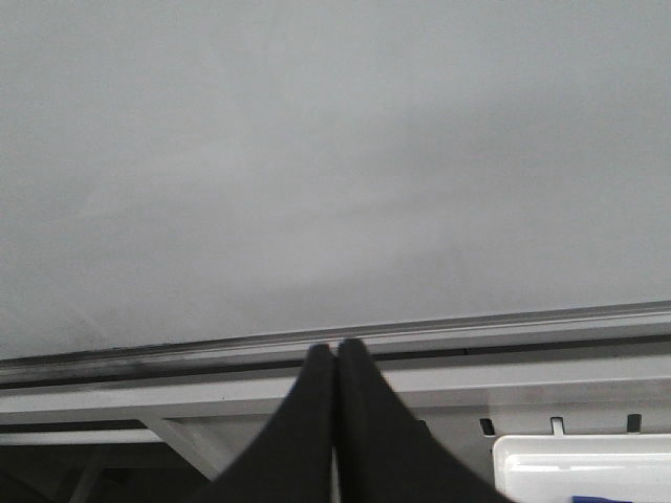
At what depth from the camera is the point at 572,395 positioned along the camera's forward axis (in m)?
0.261

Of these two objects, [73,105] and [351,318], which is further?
[351,318]

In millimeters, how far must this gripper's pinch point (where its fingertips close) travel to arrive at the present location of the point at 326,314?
132

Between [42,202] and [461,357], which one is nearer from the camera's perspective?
[42,202]

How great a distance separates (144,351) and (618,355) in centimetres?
25.1

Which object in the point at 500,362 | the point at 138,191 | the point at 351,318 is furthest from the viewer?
the point at 500,362

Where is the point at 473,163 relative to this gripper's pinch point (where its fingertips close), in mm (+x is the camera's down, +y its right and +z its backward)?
(-58, 46, -61)

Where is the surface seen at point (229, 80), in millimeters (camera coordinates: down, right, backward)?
(-53, -36, -169)

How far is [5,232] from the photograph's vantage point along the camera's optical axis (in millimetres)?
239

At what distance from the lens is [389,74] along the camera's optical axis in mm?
160

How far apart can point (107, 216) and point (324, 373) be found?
0.163 metres

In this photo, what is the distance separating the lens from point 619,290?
210mm

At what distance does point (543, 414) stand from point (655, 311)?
109 mm

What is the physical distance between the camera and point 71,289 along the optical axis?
263 mm

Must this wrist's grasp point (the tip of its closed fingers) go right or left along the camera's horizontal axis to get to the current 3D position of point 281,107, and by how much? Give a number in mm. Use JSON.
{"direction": "left", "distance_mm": 20}

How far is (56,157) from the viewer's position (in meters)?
0.203

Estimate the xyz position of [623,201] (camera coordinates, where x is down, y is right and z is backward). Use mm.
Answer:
(-14, 99, -180)

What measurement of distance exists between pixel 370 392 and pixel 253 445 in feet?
0.076

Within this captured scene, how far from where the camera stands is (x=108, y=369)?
12.22 inches

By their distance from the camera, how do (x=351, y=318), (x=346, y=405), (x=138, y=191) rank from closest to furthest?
1. (x=346, y=405)
2. (x=138, y=191)
3. (x=351, y=318)

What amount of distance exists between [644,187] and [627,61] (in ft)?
0.156

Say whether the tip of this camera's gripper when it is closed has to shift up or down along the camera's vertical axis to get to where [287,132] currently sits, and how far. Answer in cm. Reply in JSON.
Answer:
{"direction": "up", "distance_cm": 7.0}

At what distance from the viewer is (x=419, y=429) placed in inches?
3.05

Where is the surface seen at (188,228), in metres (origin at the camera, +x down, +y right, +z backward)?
(-0.005, -0.065, -0.220)

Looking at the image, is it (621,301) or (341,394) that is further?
(621,301)

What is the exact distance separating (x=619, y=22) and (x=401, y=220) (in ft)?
0.309

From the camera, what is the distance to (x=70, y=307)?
0.275 m
